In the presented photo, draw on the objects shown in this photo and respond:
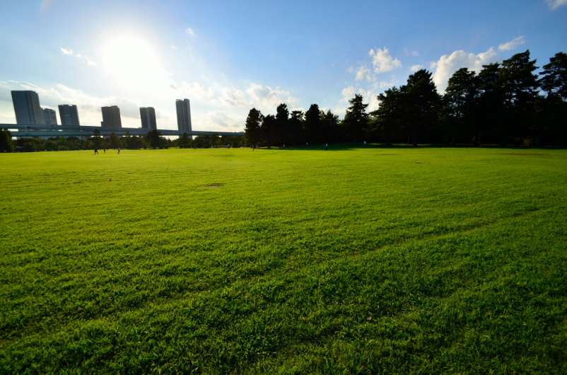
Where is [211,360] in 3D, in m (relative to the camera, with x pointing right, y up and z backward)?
(-0.65, -1.54, -1.92)

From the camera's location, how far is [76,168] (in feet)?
50.3

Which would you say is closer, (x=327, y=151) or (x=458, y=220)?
(x=458, y=220)

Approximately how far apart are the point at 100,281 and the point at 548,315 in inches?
215

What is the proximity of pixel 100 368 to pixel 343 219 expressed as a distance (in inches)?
178

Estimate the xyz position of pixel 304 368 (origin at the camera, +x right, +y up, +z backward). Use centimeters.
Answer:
(18, -156, -185)

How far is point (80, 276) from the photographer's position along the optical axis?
10.1ft

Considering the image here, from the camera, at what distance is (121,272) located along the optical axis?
3.13 metres

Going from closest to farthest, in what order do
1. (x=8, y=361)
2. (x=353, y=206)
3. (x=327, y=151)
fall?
(x=8, y=361)
(x=353, y=206)
(x=327, y=151)

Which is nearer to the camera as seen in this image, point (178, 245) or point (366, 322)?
point (366, 322)

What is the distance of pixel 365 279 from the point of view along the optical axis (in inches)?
117

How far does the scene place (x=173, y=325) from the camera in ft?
7.43

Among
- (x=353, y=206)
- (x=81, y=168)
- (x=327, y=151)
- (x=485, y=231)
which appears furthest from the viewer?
(x=327, y=151)

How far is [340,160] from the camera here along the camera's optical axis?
64.1 ft

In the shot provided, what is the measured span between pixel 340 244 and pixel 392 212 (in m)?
2.47

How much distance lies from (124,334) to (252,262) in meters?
1.68

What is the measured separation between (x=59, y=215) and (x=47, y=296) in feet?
13.4

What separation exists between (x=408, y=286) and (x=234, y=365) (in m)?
2.31

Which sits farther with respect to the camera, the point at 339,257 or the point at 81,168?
the point at 81,168

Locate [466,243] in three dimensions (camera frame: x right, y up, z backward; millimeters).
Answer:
(3379, -1026, -3975)

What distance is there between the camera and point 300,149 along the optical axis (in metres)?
46.0

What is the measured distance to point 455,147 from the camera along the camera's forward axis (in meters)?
36.7

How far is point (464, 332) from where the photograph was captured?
218 cm
